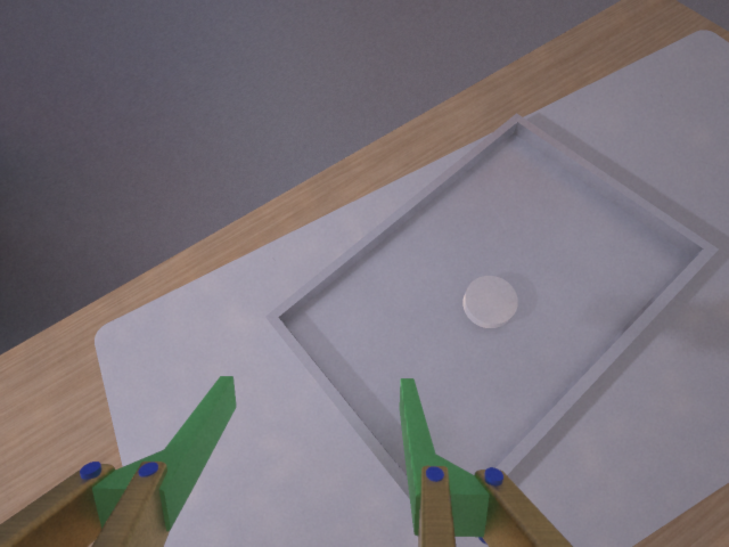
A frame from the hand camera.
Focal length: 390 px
- Left or right of the claw is the tray seen at (456,236)?
- From what I can see, right.
- What lateral and vertical jog brings the TCP onto the line toward the spot at (523,65)?
- 16.6 cm to the right and 16.9 cm up to line up with the spot at (523,65).
- Report fingertip-to-cap seen at (490,301) range.
- roughly 16.3 cm
- Are the gripper fingertips closer than 10 cm to the spot at (478,237)? Write 1 for yes and 0 for no.
- 0
